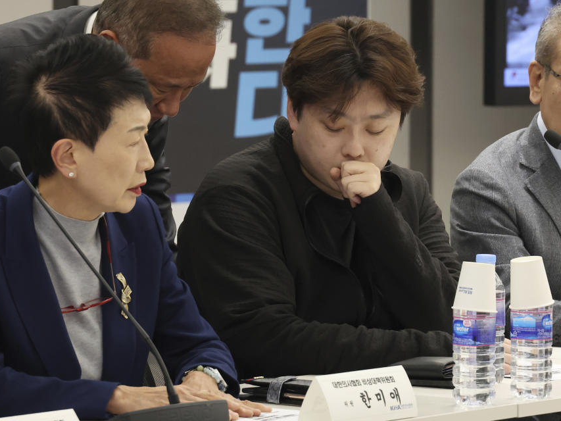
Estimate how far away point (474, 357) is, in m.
4.617
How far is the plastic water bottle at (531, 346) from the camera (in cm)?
467.2
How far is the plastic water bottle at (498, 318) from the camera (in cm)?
476.8
